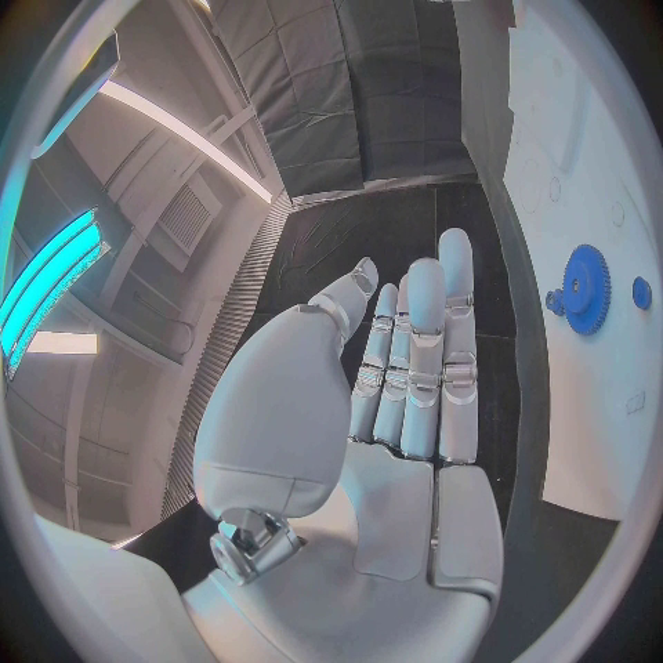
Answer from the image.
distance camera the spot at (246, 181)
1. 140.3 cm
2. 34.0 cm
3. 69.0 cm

1

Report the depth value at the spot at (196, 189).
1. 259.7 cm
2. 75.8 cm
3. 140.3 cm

3

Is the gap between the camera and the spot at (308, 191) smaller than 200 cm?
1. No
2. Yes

2

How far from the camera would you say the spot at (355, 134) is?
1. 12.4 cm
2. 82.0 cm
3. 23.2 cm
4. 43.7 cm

2

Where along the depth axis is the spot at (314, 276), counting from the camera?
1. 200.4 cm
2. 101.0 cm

2

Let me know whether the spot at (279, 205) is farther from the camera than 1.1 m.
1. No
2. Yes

2

